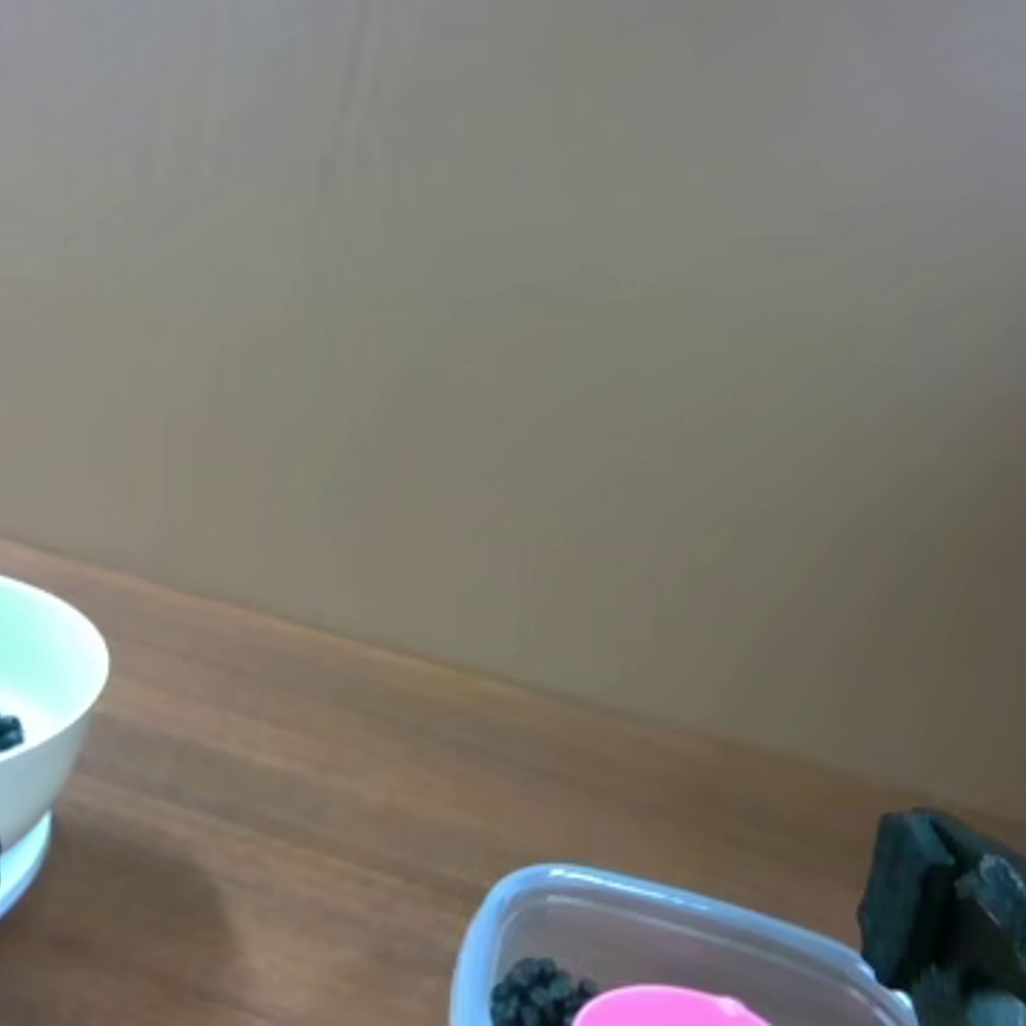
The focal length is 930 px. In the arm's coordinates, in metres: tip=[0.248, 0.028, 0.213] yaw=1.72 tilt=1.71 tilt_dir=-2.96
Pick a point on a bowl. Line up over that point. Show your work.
Bowl: at (631, 930)
Going straight down, the gripper lands: below the picture
Error right in the picture ≈ 0.106 m
Error up in the picture ≈ 0.205 m
Picture right, in the arm's axes = (cos(yaw), sin(yaw)) = (cos(1.72), sin(1.72)) = (-0.149, 0.989)
Picture up, in the arm's axes = (-sin(yaw), cos(yaw)) = (-0.989, -0.149)
Move = error right × picture right + error up × picture up = 0.106 × (-0.149, 0.989) + 0.205 × (-0.989, -0.149) = (-0.219, 0.074) m
Goal = tip + move = (0.248, 0.028) + (-0.219, 0.074) = (0.029, 0.102) m
Length of the move = √((-0.219)² + 0.074²) = 0.231 m
Lined up already (within 0.02 m)? 0.231 ≥ 0.02, so no
